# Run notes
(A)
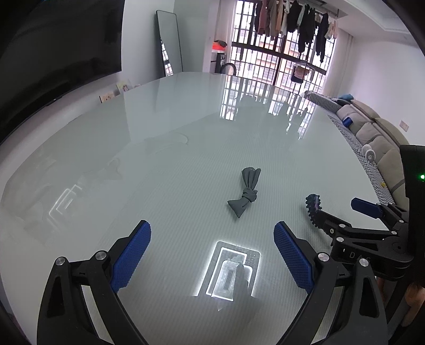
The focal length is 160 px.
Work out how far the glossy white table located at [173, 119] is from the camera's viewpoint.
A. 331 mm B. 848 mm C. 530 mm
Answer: A. 331 mm
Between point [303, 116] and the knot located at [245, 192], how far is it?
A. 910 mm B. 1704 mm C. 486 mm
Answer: C. 486 mm
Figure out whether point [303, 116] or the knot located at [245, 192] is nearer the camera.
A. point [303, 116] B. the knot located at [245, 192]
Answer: B. the knot located at [245, 192]
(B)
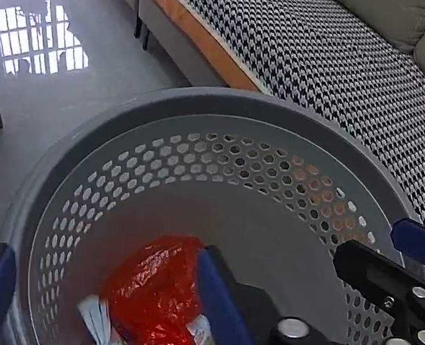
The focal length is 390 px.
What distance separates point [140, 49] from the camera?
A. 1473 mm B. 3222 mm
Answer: A. 1473 mm
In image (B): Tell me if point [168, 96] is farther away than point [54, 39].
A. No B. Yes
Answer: A. No
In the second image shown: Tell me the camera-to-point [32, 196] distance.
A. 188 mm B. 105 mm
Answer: A. 188 mm
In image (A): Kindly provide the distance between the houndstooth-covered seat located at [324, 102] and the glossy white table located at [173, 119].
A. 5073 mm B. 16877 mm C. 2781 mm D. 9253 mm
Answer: C. 2781 mm
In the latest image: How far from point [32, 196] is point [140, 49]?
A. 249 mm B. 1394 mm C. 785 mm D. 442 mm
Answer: B. 1394 mm
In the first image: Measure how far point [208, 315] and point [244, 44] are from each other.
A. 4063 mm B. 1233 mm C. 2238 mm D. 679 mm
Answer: A. 4063 mm
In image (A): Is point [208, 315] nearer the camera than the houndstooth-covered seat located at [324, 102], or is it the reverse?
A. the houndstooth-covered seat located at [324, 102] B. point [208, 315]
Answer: B. point [208, 315]
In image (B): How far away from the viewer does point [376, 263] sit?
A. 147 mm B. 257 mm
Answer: A. 147 mm
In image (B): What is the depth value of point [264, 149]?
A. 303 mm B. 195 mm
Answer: A. 303 mm
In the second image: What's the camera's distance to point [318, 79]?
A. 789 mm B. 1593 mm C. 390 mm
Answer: A. 789 mm
